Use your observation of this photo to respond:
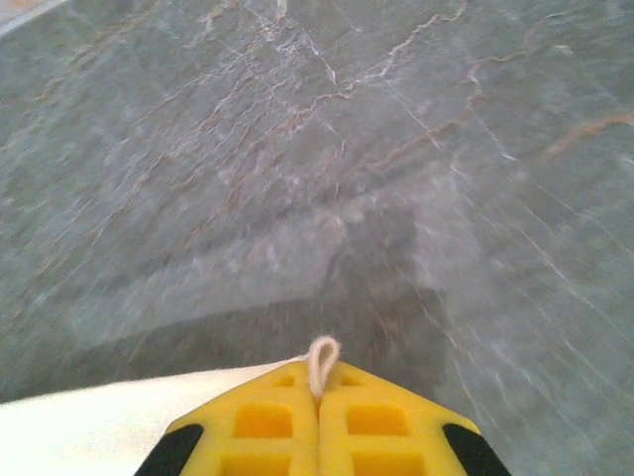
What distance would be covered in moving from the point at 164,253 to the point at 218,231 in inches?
1.01

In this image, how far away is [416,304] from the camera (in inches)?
5.85

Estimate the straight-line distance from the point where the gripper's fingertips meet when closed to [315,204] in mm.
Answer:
77

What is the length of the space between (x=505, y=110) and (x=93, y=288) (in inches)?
7.26

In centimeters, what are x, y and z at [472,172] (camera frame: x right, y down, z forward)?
(5.7, -2.4, 14.6)

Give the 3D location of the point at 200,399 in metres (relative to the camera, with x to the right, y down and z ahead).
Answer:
(-0.048, 0.065, 0.153)

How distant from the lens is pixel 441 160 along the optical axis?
0.147 m

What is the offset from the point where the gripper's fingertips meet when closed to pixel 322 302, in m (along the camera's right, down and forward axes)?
(0.000, -0.008, 0.060)

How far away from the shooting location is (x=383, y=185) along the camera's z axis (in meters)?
0.150

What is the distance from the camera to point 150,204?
0.165 m

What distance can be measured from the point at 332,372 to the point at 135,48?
0.161 metres

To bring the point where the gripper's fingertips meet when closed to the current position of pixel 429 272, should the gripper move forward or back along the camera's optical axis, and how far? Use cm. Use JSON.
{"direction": "forward", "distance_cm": 5.5}

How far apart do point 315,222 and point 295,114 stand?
0.044m

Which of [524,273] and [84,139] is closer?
[524,273]

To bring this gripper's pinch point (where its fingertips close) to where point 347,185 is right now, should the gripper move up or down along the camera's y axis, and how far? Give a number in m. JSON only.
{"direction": "up", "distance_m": 0.054}

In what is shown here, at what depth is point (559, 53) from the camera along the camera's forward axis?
0.464 feet

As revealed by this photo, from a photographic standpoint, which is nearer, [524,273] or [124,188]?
[524,273]

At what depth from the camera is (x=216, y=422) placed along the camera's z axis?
6.4cm

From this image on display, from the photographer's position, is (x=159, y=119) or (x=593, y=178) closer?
(x=593, y=178)

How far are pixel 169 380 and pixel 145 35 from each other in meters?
0.147

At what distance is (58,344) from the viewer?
6.73 inches

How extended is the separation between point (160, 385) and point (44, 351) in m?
0.061

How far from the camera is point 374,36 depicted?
15.1 cm

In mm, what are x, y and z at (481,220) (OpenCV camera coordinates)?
(60, -5, 145)

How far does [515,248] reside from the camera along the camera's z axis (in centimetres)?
14.3
